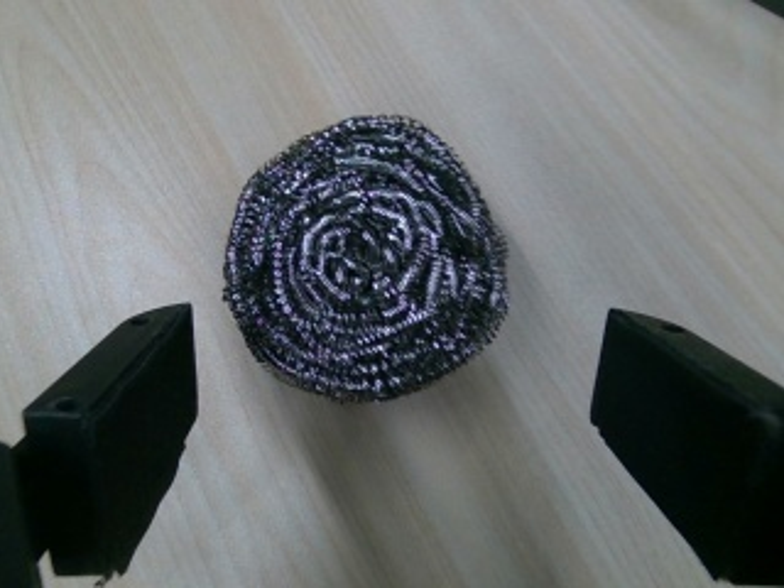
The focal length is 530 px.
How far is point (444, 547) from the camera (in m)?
0.130
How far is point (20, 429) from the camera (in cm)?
14.1
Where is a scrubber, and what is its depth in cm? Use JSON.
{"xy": [366, 287], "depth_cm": 9.9}
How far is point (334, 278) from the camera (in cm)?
10.1
